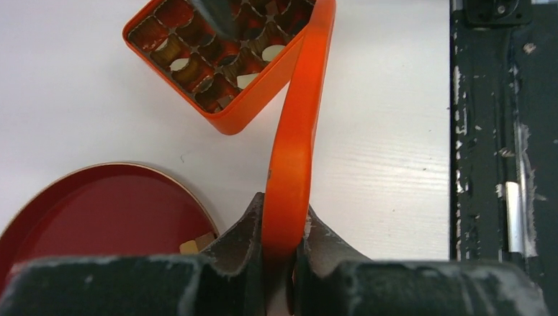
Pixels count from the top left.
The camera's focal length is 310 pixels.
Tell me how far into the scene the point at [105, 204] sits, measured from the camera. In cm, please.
~38.3 cm.
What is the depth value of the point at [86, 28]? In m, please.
~0.469 m.
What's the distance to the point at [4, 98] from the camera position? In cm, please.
~46.1 cm.
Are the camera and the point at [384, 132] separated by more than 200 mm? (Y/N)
Y.
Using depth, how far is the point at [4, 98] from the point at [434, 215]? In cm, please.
~60.0 cm.
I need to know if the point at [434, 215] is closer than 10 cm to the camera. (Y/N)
N.
